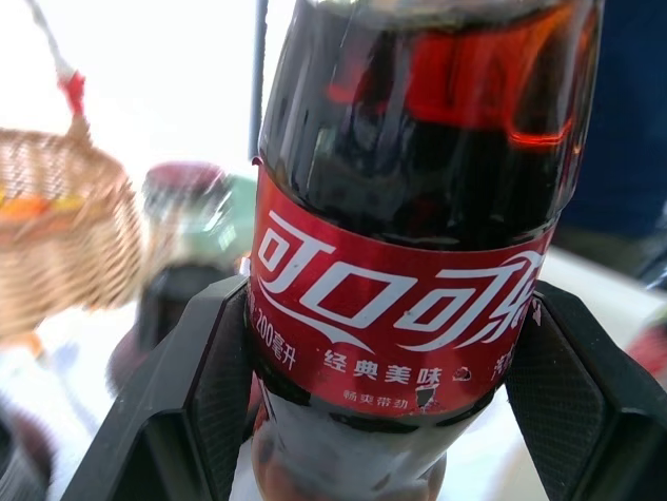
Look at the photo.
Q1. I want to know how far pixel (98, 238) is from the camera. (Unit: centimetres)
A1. 30.2

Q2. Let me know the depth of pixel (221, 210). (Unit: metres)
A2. 0.161

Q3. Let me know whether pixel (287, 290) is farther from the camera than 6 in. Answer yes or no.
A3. No.

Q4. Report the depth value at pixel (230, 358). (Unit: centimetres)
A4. 7.4

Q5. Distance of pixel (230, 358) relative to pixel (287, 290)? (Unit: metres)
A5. 0.020

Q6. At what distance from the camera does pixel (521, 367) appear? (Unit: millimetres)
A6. 80

